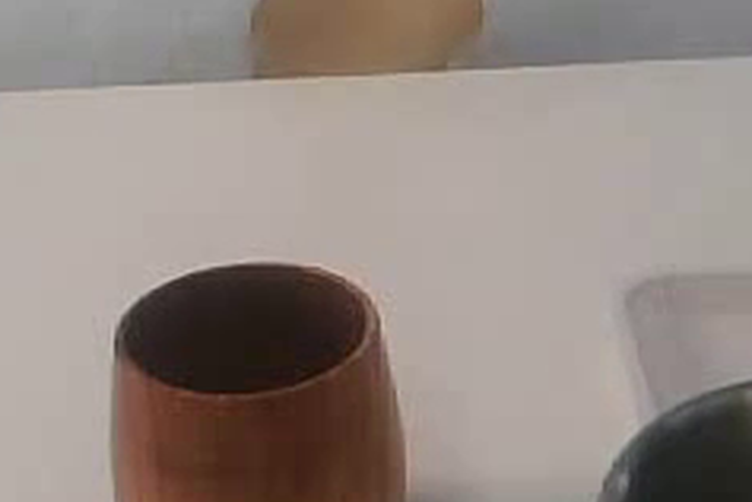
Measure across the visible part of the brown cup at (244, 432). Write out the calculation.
Real size ≈ 7.0 cm
Opposite edges: (112, 463), (394, 399)
Apparent size = √((394 - 112)² + (463 - 399)²) = 289 px
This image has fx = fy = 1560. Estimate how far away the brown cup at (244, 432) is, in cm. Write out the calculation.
Distance from the camera = focal length × real size / apparent size = 1560 × 7.0 / 289 = 37.8 cm
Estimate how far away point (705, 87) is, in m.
0.685
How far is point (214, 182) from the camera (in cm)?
63.1
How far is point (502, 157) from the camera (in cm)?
63.6
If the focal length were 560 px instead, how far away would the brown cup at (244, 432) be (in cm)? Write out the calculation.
Distance from the camera = focal length × real size / apparent size = 560 × 7.0 / 289 = 13.6 cm
